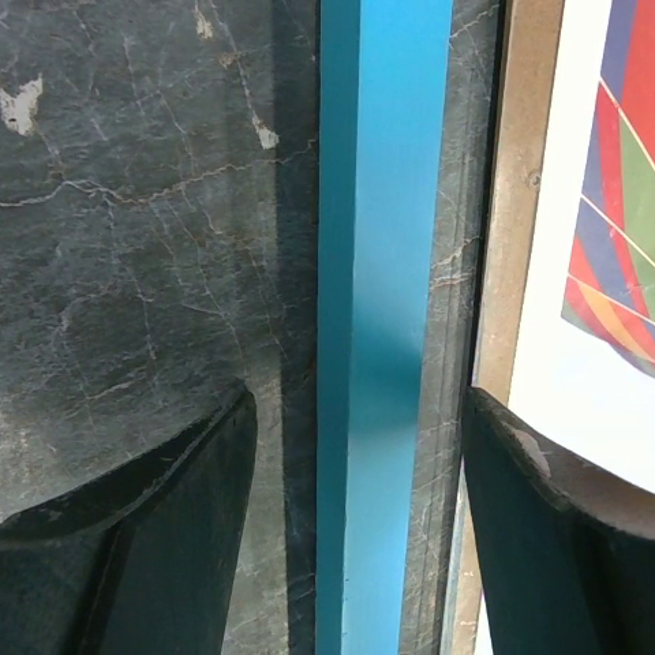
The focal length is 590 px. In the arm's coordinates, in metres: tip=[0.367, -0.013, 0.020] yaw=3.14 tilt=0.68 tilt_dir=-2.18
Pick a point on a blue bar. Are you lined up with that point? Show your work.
Blue bar: pixel (384, 37)
Going straight down, the gripper lands at: (355, 402)
Offset right in the image ≈ 0.003 m
Offset up in the image ≈ 0.083 m
Image right, in the arm's axes = (cos(yaw), sin(yaw)) = (cos(3.14), sin(3.14)) = (-1.000, 0.002)
Image up, in the arm's axes = (-sin(yaw), cos(yaw)) = (-0.002, -1.000)
Move = offset right × image right + offset up × image up = 0.003 × (-1.000, 0.002) + 0.083 × (-0.002, -1.000) = (-0.003, -0.083) m
Goal = tip + move = (0.367, -0.013) + (-0.003, -0.083) = (0.364, -0.096) m
Length of the move = √((-0.003)² + (-0.083)²) = 0.083 m
Lined up (within 0.02 m)? 0.083 ≥ 0.02, so no
